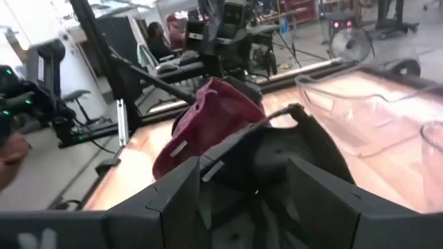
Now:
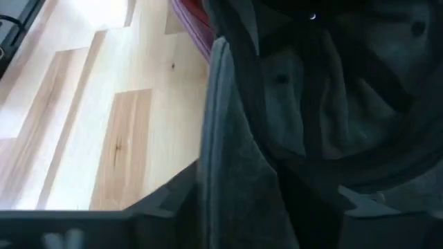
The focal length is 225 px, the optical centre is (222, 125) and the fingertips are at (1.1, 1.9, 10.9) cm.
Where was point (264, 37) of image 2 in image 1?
[221, 211]
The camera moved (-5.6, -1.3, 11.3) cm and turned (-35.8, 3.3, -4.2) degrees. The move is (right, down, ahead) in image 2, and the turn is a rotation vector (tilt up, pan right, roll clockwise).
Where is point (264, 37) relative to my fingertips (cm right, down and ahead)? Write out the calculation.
Same point in image 1: (221, 211)
Lens distortion: small
With the camera's turn undone = (221, 211) rotated by (35.8, -3.3, 4.2) degrees = (207, 65)
Disparity in x = 207 − 264 = -57 px
Pixels from centre = 207 − 222 = -15 px
Depth = (focal length × move right − pixels from centre × move ahead) / disparity = (225 × (-5.6) − (-15) × 11.3) / (-57) = (-1260 − (-169.5)) / (-57) = -1090.5 / (-57) = 19.1 cm
Right of the camera = (x − centre x) × depth / focal length = (264 − 222) × 19.1 / 225 = 3.6 cm
Down from the camera = (y − centre y) × depth / focal length = (37 − 125) × 19.1 / 225 = -7.5 cm
Offset = (right, down, depth) − fingertips = (3.6, -7.5, 19.1) − (1.1, 1.9, 10.9) = (2.5, -9.4, 8.2) cm
If I closed now, would that point be between the fingertips? no
